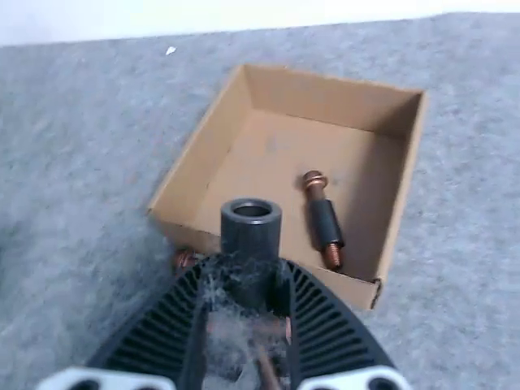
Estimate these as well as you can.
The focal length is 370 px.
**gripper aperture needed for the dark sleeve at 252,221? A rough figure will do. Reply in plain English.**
The physical width of the dark sleeve at 252,221 comes out to 18mm.

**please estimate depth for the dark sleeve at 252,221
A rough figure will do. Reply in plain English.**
By my estimate, the dark sleeve at 252,221 is 103mm from the camera.

